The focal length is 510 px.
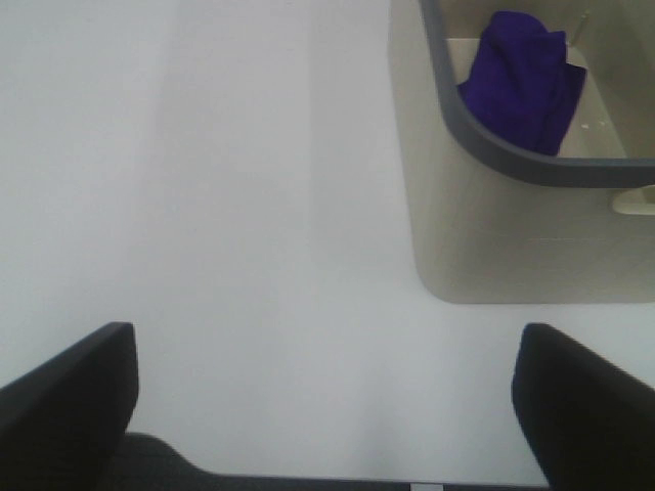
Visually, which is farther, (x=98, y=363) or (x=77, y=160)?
(x=77, y=160)

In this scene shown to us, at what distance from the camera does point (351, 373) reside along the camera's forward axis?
0.385 meters

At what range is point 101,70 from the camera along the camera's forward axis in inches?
20.95

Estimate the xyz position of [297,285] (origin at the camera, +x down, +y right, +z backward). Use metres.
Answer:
(0.048, -0.025, -0.420)

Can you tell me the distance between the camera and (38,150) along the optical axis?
18.96 inches

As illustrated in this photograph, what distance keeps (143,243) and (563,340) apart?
38.9 centimetres

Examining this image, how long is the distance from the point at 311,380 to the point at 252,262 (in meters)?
0.110

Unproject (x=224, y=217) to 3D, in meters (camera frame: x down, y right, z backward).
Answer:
(-0.009, -0.091, -0.451)

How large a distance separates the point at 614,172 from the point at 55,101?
49.6 cm

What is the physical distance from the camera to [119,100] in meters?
0.513

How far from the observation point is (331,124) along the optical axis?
1.653 feet

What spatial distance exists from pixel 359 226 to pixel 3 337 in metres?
0.294

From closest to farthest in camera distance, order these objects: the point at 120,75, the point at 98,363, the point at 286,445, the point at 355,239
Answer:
the point at 98,363
the point at 286,445
the point at 355,239
the point at 120,75

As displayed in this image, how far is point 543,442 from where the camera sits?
109 millimetres

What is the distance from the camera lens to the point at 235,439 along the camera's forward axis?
1.187 ft

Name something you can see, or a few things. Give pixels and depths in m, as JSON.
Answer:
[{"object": "folded purple towel", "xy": [522, 78], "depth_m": 0.459}]

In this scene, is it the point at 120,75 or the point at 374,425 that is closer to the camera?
the point at 374,425

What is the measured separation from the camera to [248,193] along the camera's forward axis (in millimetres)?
463
